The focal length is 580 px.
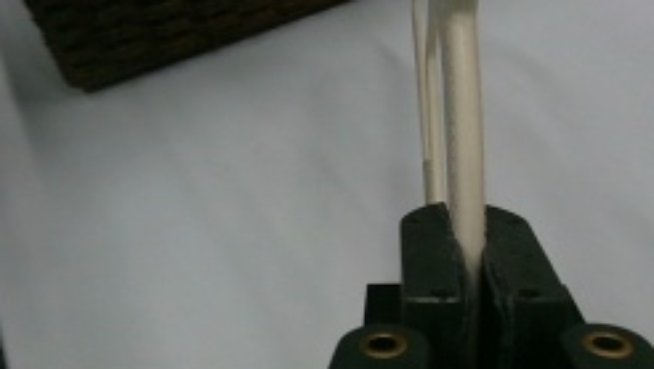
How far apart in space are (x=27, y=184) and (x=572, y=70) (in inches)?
11.93

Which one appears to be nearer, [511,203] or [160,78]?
[511,203]

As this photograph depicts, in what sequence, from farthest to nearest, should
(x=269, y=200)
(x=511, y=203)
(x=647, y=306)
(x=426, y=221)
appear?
(x=269, y=200) > (x=511, y=203) > (x=647, y=306) > (x=426, y=221)

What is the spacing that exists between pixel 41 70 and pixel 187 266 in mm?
203

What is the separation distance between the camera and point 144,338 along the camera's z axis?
24.1cm

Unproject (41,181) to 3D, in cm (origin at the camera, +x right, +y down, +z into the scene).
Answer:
(-14.4, -0.1, 31.8)

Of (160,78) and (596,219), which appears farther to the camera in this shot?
(160,78)

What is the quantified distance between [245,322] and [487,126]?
0.530ft

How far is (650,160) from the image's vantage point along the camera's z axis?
0.889 feet

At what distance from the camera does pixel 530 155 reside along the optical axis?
0.284 meters

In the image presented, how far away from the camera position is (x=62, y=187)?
31.3 cm

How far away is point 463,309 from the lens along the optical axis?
7.7 cm

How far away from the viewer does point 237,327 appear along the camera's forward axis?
0.238 meters

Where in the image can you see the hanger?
[458,99]

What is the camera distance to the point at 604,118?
0.972 feet

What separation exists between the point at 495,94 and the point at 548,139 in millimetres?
46

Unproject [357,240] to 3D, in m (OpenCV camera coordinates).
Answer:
(0.014, 0.025, 0.261)

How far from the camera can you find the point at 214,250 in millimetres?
269
